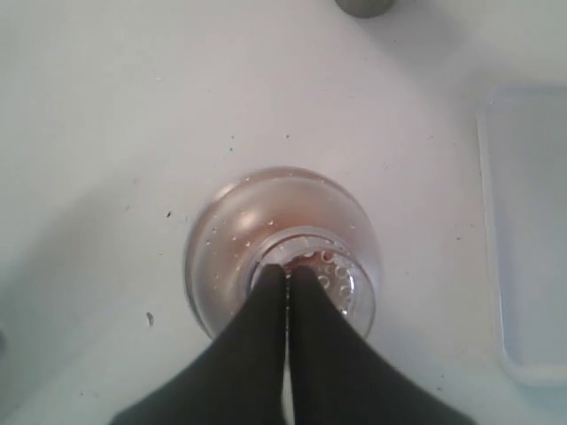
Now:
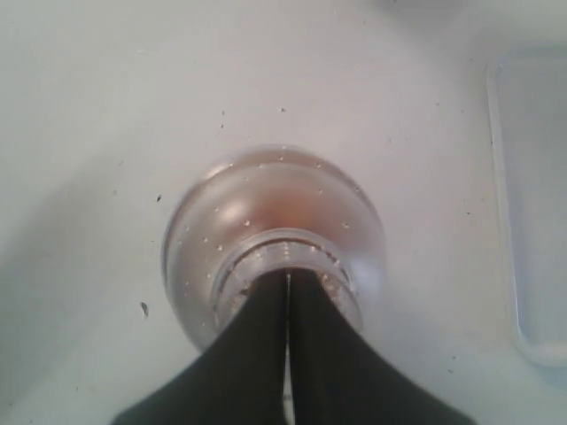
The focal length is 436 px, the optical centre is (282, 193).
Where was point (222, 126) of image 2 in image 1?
[231, 149]
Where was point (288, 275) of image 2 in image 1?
on the gripper
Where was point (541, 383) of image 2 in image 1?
[526, 403]
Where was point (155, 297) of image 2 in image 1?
[161, 307]
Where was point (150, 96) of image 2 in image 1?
[165, 119]
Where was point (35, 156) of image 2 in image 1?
[55, 170]
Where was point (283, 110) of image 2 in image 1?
[288, 136]
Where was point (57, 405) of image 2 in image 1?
[61, 408]
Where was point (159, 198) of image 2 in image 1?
[169, 214]
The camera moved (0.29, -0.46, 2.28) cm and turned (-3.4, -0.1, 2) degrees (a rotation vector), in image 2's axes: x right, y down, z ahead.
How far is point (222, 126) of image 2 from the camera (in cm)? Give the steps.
Match in image 1: (231, 149)
Lens distortion: small
Corrected for the turn = (231, 149) rotated by (3.4, 0.1, -2) degrees = (229, 125)
Parallax in x = 229 - 222 = 7 px, too small to triangulate
Estimated depth ~ 33.8 cm
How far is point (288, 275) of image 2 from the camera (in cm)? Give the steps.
Match in image 1: it moves with the camera, so can't triangulate
Estimated depth ~ 10.7 cm
